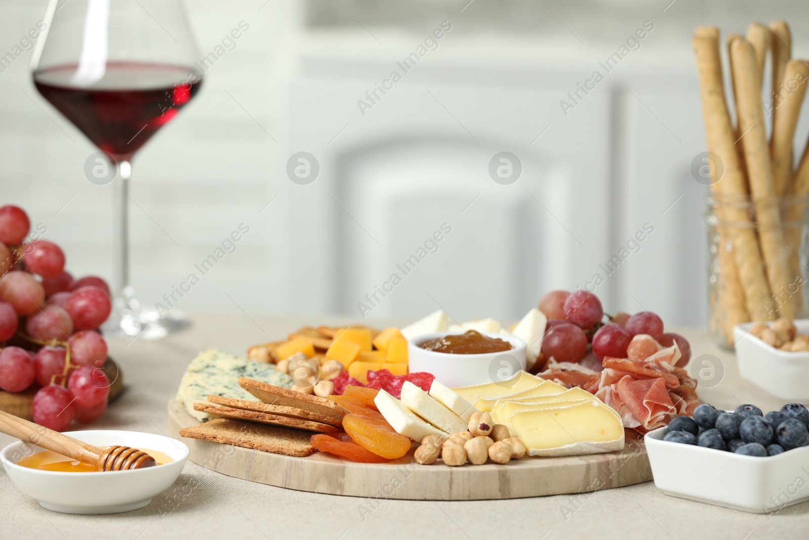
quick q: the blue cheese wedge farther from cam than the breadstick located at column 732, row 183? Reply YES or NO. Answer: NO
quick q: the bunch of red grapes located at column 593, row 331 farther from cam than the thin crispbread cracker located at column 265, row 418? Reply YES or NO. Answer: YES
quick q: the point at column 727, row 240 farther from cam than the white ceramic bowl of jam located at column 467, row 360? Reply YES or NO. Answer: YES
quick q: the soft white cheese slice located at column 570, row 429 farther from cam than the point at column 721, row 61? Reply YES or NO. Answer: NO
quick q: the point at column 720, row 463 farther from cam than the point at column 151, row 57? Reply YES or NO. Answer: NO
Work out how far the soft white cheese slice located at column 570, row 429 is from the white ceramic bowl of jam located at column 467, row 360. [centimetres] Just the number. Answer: 11.1
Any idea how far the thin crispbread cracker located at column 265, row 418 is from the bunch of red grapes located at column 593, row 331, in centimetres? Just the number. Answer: 27.3
